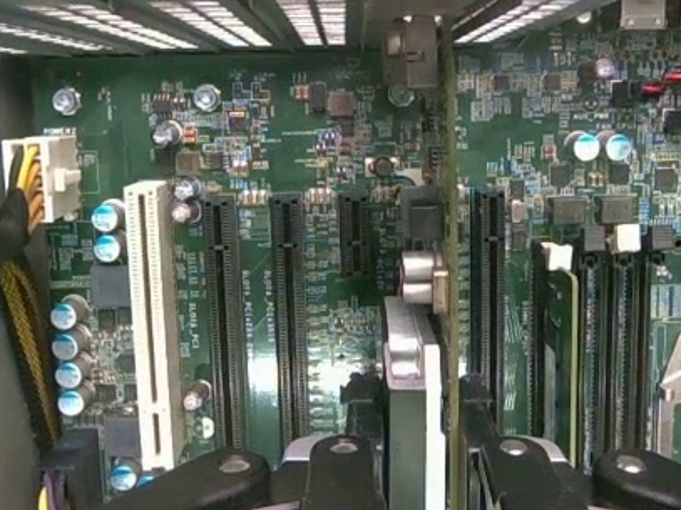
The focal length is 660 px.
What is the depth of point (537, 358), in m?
0.211
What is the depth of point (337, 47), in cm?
19.7
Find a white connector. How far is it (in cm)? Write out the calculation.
Position in the image: (57, 156)
Edge pixels: (37, 135), (48, 223)
Span in pixels = √((48 − 37)² + (223 − 135)²) = 89 px
Real span ≈ 2.4 cm
Depth = focal length × real span ÷ span in pixels = 660 × 2.4 ÷ 89 = 17.8 cm
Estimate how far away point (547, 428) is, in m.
0.211
